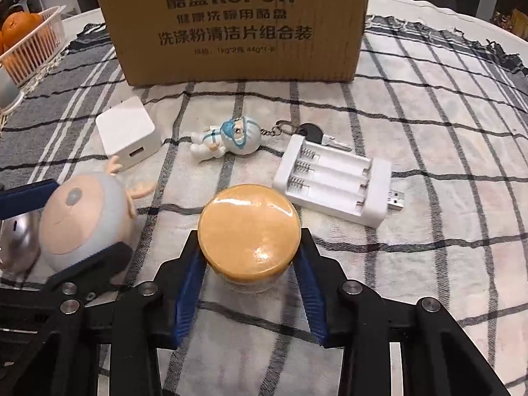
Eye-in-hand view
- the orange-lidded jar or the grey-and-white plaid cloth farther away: the grey-and-white plaid cloth
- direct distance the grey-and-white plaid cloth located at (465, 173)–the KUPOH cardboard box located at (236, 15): 23.1 centimeters
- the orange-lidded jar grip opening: 4.0 centimeters
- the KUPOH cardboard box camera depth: 19.4 centimeters
